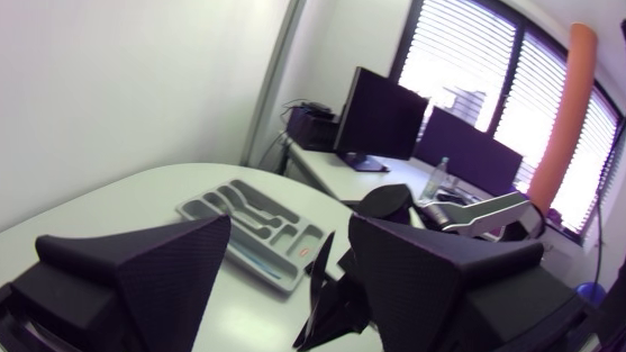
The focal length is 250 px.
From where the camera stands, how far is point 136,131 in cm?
66.1

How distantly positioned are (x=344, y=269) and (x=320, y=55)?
7.121 feet

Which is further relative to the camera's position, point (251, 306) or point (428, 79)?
point (428, 79)

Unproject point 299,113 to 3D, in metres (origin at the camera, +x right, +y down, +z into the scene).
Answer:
(-0.078, -0.373, 1.479)

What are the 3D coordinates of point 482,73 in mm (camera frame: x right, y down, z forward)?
(1651, -922, 1897)

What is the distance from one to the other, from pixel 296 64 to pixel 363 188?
1.043m

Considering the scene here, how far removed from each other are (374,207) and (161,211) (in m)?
0.595

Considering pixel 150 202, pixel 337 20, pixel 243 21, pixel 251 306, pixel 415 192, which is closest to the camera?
pixel 251 306

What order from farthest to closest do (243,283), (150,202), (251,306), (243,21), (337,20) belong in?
(337,20)
(243,21)
(150,202)
(243,283)
(251,306)

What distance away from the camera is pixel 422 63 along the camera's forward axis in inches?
79.64

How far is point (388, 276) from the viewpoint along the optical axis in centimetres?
8.0

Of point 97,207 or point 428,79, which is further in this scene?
point 428,79

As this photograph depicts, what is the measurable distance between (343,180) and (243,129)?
0.610 metres

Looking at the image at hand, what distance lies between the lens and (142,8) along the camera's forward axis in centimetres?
45.6

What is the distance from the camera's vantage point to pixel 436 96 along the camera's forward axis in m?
2.078

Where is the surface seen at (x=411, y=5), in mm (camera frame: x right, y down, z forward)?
(958, -1536, 1835)

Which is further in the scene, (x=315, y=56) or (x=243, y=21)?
(x=315, y=56)

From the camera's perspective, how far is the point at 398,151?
1.577 meters

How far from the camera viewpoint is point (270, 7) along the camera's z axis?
1.040 metres

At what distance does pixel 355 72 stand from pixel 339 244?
0.850 meters

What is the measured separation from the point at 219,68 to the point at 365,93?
74.1cm

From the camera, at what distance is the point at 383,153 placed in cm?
151.8

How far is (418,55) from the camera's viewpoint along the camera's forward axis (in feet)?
6.579
